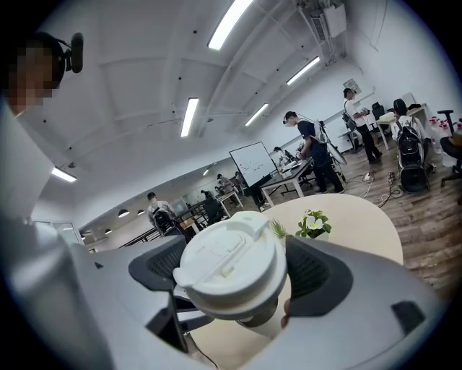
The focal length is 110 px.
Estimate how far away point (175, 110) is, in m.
2.42
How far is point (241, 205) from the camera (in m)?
4.10
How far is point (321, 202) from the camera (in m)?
0.54
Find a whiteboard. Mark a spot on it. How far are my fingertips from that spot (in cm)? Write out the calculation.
Where the fingertips would meet: pixel (226, 234), depth ≈ 10.7 cm
Whiteboard: pixel (253, 160), depth ≈ 248.0 cm
Ahead = object depth − fingertip depth = 248.0 − 10.7 = 237.3 cm
Right of the fingertips ≈ 46.1 cm
Down from the fingertips ≈ -59.7 cm
Distance = √(ahead² + right² + down²) = √(237.3² + 46.1² + (-59.7)²) = 249.0 cm
